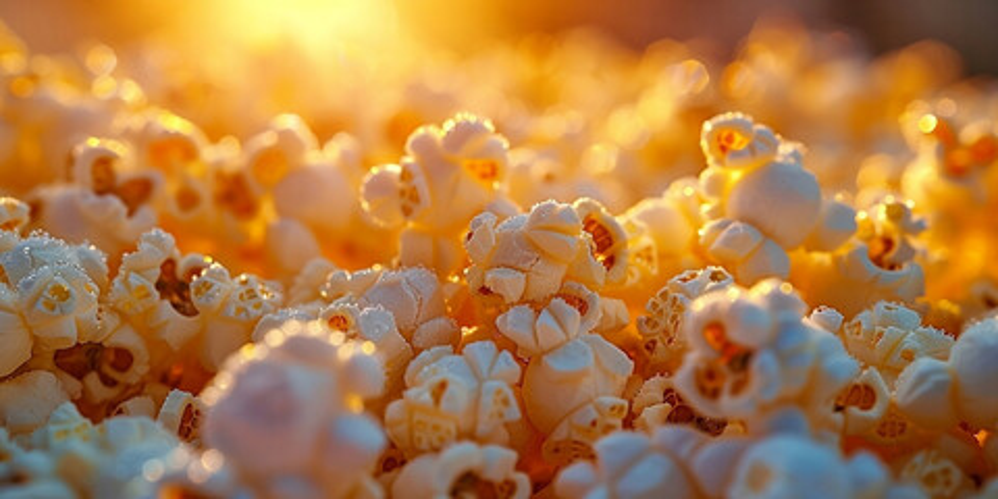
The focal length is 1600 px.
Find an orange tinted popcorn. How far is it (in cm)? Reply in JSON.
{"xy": [762, 200], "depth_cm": 28.6}
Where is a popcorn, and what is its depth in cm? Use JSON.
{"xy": [759, 356], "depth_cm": 22.7}
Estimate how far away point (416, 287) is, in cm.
27.8
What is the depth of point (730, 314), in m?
0.227
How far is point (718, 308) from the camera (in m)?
0.229
